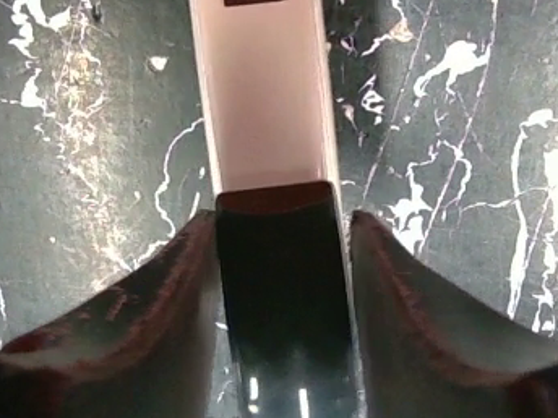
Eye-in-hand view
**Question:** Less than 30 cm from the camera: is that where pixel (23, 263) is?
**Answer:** Yep

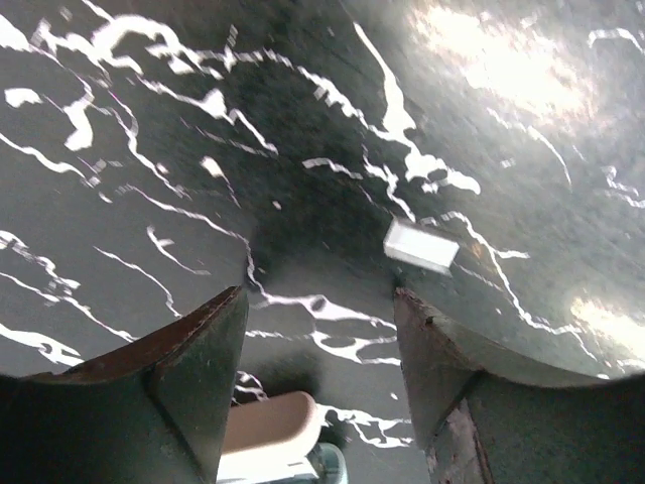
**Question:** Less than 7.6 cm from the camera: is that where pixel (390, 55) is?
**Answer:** Nope

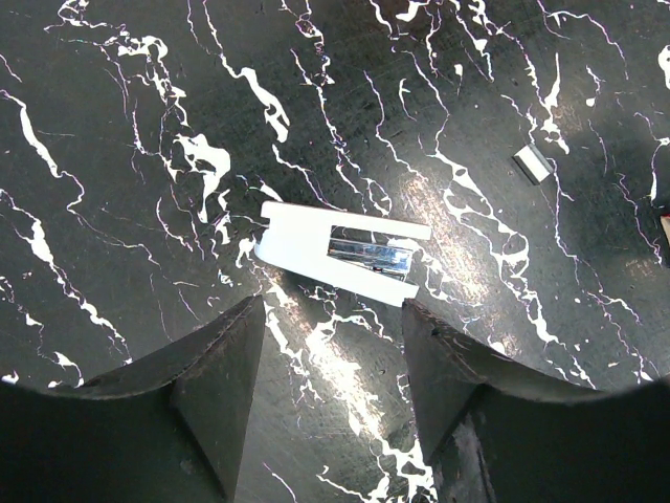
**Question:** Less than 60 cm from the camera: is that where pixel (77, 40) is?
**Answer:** Yep

